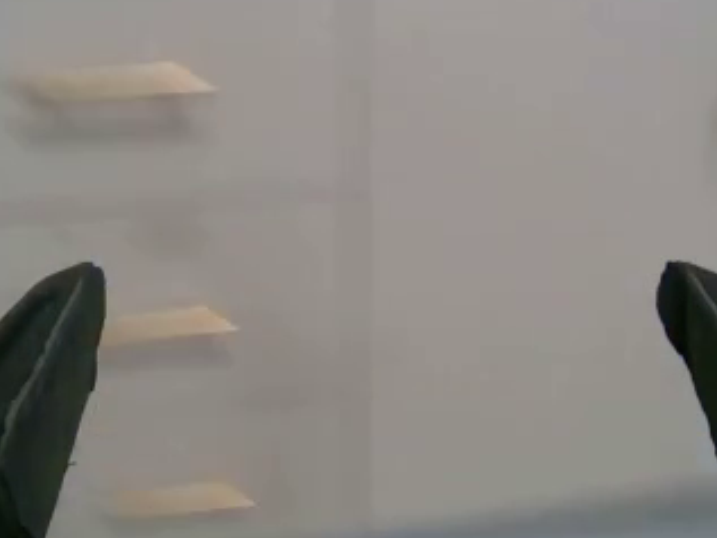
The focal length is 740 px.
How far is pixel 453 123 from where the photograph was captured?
0.681 m

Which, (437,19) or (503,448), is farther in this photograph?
(503,448)

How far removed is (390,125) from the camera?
26.32 inches

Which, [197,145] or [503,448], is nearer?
[197,145]

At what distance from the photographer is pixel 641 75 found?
27.44 inches

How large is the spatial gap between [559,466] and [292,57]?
61.4 centimetres

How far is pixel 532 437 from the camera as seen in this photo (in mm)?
898

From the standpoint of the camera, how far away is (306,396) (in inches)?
31.33

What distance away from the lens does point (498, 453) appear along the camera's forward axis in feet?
2.953

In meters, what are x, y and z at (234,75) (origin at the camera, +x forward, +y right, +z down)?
(0.620, -0.105, -0.161)

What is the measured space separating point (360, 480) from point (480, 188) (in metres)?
0.384

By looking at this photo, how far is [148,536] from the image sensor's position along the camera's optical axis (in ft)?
2.814

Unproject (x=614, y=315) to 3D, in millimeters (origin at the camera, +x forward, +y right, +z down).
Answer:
(825, 282, 52)

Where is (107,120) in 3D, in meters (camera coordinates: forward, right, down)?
(0.615, -0.211, -0.124)

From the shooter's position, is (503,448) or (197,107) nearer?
(197,107)

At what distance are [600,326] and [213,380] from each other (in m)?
0.429

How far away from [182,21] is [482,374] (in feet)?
1.590

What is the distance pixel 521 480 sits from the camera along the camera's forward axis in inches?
36.73

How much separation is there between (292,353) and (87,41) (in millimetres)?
356

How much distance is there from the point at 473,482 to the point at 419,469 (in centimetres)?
8.1

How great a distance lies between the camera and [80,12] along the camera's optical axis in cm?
57.2
